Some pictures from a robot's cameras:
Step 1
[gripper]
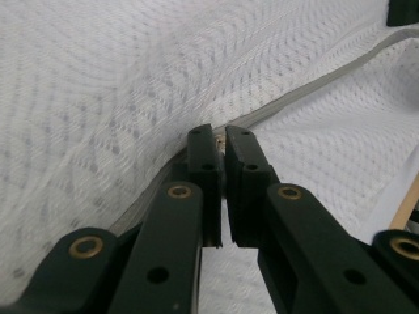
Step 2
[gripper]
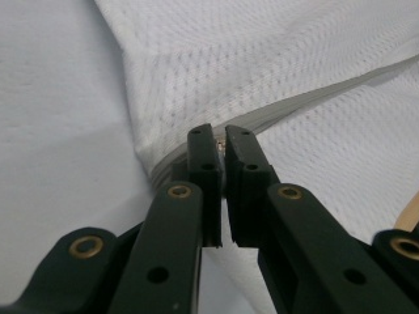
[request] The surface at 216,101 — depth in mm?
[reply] 143 mm
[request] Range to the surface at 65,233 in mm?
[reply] 102 mm
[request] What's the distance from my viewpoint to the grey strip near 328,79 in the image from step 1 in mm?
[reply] 182 mm
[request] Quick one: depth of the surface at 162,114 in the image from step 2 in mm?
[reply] 120 mm
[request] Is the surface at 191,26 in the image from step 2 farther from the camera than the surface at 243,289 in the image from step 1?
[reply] Yes
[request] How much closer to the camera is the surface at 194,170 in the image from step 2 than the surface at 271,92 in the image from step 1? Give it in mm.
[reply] 79 mm
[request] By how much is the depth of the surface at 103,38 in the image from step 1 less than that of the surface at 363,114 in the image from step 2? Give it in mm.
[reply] 81 mm
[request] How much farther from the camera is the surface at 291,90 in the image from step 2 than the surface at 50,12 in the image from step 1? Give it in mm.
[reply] 64 mm
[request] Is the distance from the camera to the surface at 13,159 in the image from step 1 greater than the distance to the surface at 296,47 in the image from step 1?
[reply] No
